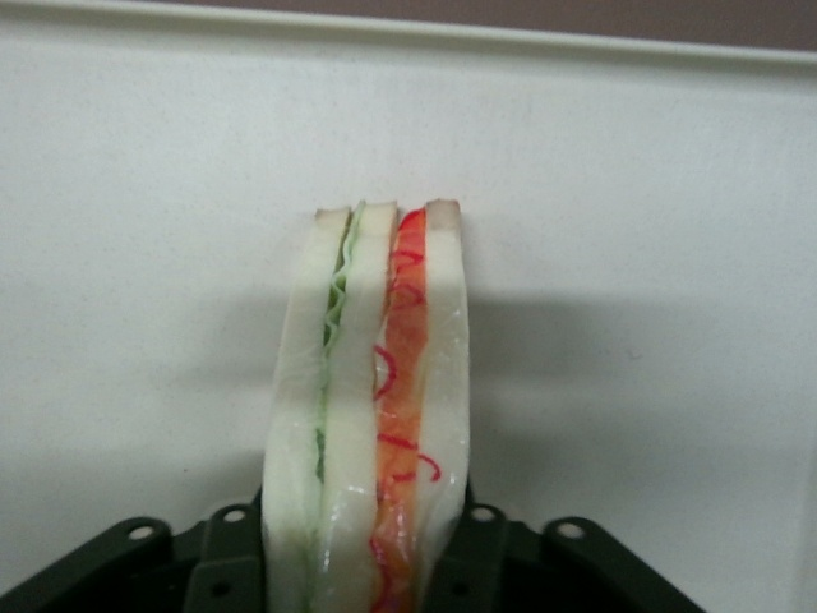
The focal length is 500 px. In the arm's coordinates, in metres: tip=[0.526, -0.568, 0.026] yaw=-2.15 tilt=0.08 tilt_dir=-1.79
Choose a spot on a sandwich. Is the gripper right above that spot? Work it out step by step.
Sandwich: pixel (369, 422)
Going straight down, the gripper lands at: (375, 471)
Error right in the picture ≈ -0.001 m
Error up in the picture ≈ 0.034 m
Picture right, in the arm's axes = (cos(yaw), sin(yaw)) = (cos(-2.15), sin(-2.15)) = (-0.547, -0.837)
Picture up, in the arm's axes = (-sin(yaw), cos(yaw)) = (0.837, -0.547)
Move = error right × picture right + error up × picture up = -0.001 × (-0.547, -0.837) + 0.034 × (0.837, -0.547) = (0.029, -0.018) m
New position = tip + move = (0.526, -0.568) + (0.029, -0.018) = (0.555, -0.586) m
Distance to move = √(0.029² + (-0.018)²) = 0.034 m
Lined up (within 0.02 m)? 0.034 ≥ 0.02, so no
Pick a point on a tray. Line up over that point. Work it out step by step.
Tray: pixel (637, 190)
Going straight down, the gripper lands at: (375, 471)
Error right in the picture ≈ 0.097 m
Error up in the picture ≈ 0.092 m
Picture right, in the arm's axes = (cos(yaw), sin(yaw)) = (cos(-2.15), sin(-2.15)) = (-0.547, -0.837)
Picture up, in the arm's axes = (-sin(yaw), cos(yaw)) = (0.837, -0.547)
Move = error right × picture right + error up × picture up = 0.097 × (-0.547, -0.837) + 0.092 × (0.837, -0.547) = (0.024, -0.132) m
New position = tip + move = (0.526, -0.568) + (0.024, -0.132) = (0.550, -0.700) m
Distance to move = √(0.024² + (-0.132)²) = 0.134 m
Lined up before moving (within 0.02 m)? 0.134 ≥ 0.02, so no
